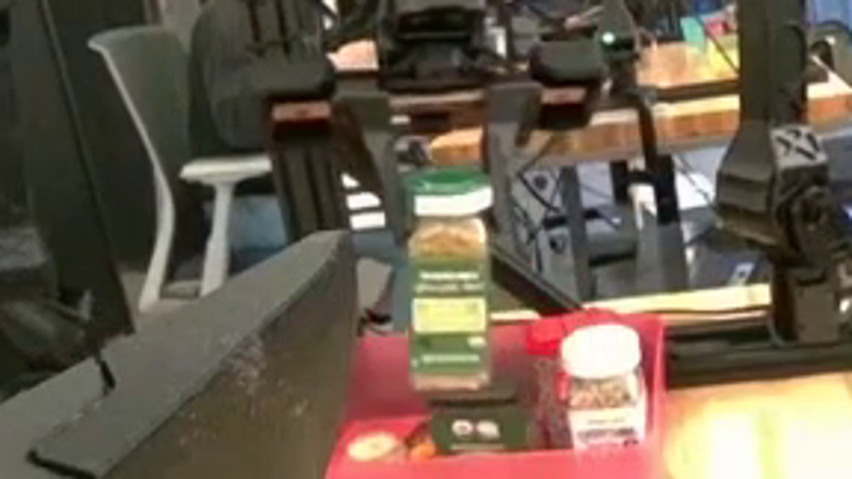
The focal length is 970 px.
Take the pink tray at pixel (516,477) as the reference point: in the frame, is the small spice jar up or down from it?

Up

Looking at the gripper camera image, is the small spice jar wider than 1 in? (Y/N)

Y

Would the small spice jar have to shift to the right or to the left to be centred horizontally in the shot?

Left

